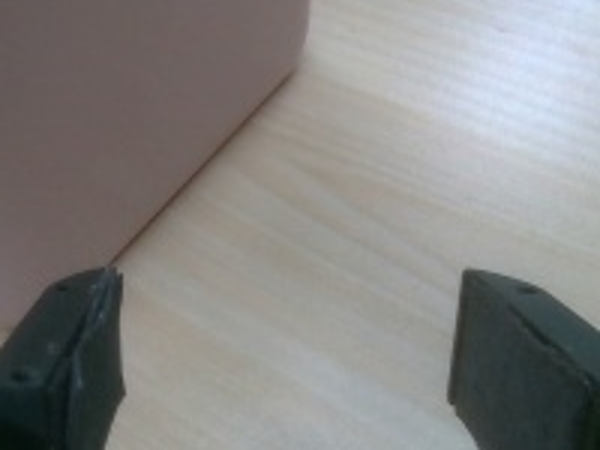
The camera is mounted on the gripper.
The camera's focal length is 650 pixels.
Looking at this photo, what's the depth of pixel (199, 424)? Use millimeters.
About 149 millimeters.
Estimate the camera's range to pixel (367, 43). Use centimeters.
Estimated at 24.0 centimeters.
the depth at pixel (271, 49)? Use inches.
8.0 inches from the camera.
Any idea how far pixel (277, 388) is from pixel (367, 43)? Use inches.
5.4 inches
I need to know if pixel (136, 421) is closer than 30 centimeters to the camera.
Yes.
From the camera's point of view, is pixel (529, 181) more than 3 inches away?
Yes.
